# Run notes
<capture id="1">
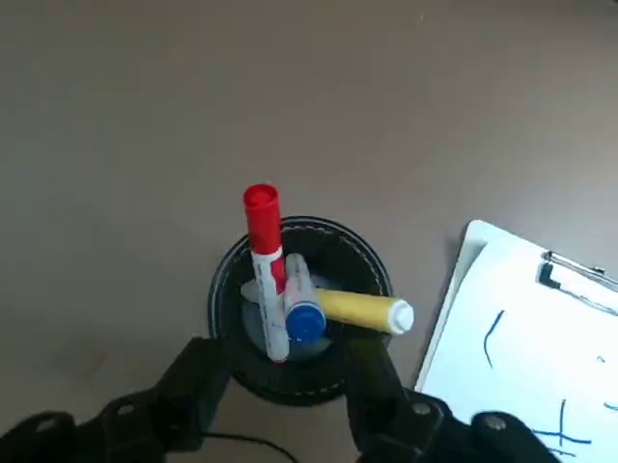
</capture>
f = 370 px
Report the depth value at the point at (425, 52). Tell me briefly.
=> Close to 329 mm.
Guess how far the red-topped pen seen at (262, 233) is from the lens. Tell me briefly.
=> The depth is 160 mm.
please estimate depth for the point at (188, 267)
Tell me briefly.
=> Maybe 271 mm.
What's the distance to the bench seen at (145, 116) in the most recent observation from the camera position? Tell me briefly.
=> Close to 291 mm.
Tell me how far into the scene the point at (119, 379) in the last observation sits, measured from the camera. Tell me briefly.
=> Estimated at 251 mm.
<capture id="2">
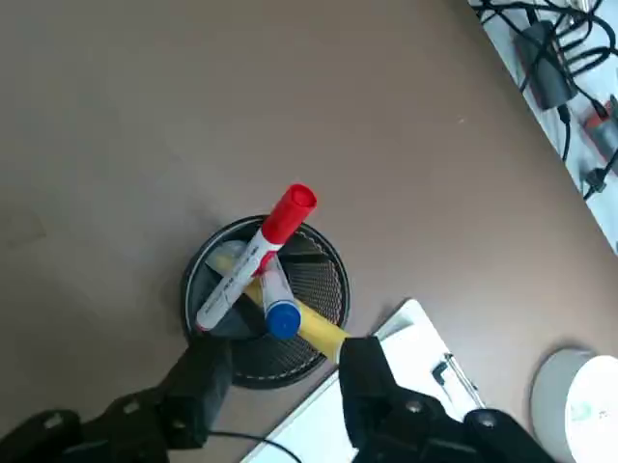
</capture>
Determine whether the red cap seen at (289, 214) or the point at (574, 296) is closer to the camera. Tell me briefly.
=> Should be the red cap seen at (289, 214).
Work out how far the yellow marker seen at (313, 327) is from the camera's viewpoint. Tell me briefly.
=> 188 mm from the camera.
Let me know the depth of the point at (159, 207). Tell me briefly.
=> Roughly 266 mm from the viewpoint.
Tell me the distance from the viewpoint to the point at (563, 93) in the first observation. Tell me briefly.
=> The camera is 334 mm from the point at (563, 93) in the first observation.
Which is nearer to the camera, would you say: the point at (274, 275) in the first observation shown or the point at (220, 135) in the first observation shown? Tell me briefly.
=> The nearer one is the point at (274, 275) in the first observation shown.
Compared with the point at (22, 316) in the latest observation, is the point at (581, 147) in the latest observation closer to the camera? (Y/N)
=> N
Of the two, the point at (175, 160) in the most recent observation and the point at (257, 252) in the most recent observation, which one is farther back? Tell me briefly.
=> The point at (175, 160) in the most recent observation is more distant.
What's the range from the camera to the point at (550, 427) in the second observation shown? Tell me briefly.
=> Its depth is about 367 mm.
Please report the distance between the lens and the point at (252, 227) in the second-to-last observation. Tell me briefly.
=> Approximately 159 mm.
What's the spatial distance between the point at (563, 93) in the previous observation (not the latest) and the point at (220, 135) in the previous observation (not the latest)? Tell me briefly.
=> My estimate is 306 mm.
